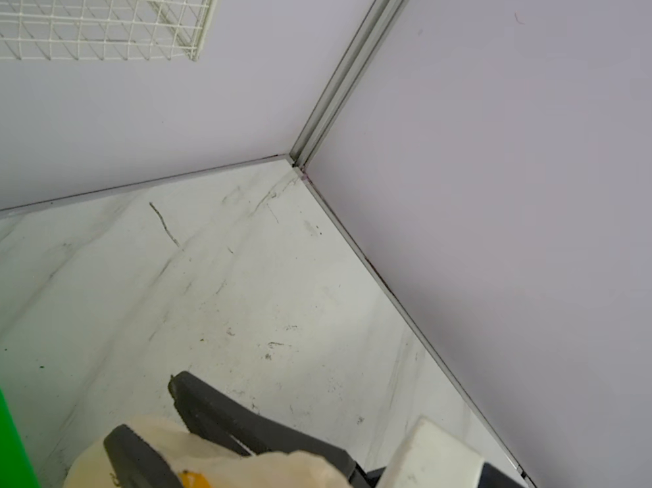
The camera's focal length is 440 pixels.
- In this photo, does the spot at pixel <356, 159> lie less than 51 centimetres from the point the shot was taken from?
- nope
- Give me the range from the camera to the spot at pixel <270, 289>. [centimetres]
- 62.5 centimetres
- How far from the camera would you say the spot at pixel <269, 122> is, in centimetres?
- 73.7 centimetres
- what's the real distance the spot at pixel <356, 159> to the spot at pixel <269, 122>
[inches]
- 6.3 inches
